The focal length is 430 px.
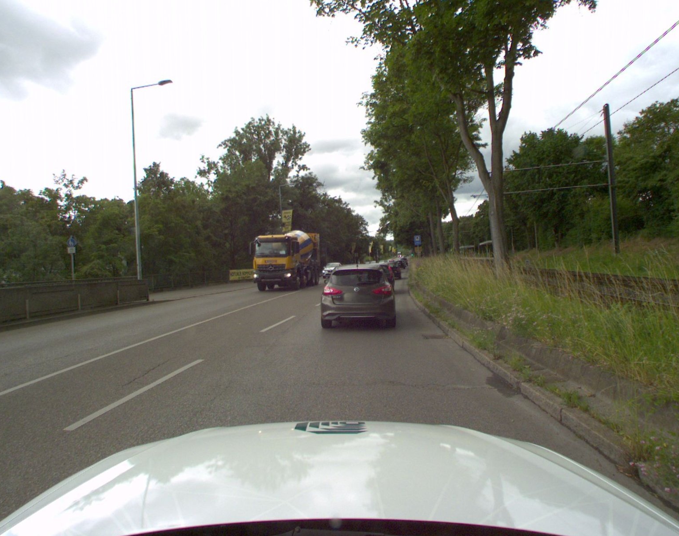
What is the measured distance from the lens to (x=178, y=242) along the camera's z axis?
1321 inches

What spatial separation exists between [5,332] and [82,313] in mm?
3023

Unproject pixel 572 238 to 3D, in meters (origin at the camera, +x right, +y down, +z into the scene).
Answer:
(22.35, -2.84, 42.24)

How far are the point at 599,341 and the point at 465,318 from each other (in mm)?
4942

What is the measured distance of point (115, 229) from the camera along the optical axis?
102 ft

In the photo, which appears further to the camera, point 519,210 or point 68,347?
point 519,210

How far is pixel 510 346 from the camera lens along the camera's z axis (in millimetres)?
6457

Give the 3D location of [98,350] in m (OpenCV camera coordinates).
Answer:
(-4.49, 1.51, 7.84)

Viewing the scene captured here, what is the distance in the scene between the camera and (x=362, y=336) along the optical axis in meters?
9.13

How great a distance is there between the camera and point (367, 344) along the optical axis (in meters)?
8.00

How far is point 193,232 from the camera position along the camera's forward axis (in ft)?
120

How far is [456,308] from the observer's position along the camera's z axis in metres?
10.2

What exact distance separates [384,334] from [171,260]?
25109 millimetres

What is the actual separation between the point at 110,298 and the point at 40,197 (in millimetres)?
19233

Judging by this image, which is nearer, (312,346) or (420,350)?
(420,350)

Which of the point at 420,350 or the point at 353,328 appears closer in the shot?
the point at 420,350

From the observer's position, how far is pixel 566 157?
140 feet

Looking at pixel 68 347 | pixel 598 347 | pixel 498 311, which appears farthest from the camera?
pixel 68 347

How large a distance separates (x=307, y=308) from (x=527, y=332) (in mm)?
9513

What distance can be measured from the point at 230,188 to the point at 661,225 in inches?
1423

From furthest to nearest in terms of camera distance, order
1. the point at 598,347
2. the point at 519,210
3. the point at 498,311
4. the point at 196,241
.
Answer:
1. the point at 519,210
2. the point at 196,241
3. the point at 498,311
4. the point at 598,347

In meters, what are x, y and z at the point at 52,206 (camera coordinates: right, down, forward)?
(-20.59, -4.38, 29.86)

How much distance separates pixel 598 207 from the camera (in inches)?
1438
